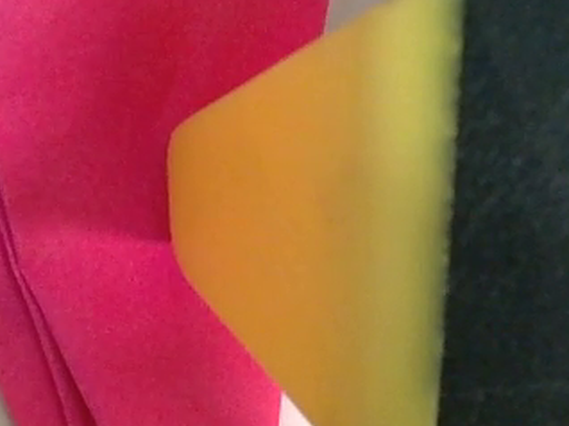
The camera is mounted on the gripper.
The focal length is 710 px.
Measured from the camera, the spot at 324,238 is 43 mm away.
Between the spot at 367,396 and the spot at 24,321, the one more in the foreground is the spot at 367,396.
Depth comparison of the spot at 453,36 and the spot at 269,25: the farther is the spot at 269,25.
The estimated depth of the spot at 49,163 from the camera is 68 mm.
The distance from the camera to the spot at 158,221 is 76 mm.
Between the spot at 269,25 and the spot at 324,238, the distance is 47 mm.
